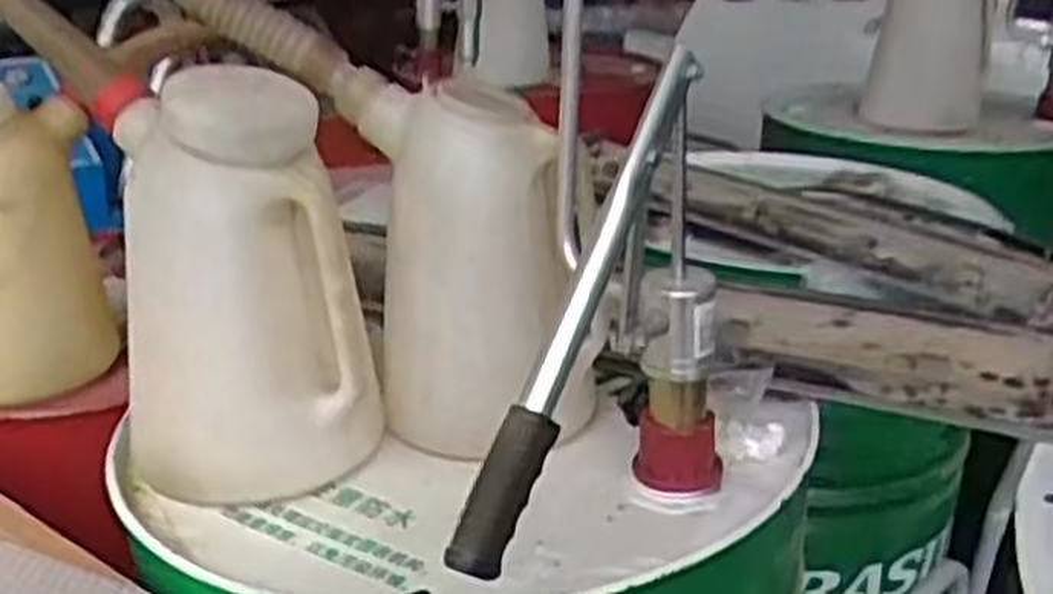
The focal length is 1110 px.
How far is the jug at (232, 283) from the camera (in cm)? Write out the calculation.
Edges: (238, 64), (260, 503)
Real size ≈ 33.9 cm
Size in pixels = √((260 - 238)² + (503 - 64)²) = 440 px
Depth = focal length × real size / size in pixels = 1110 × 33.9 / 440 = 85.5 cm
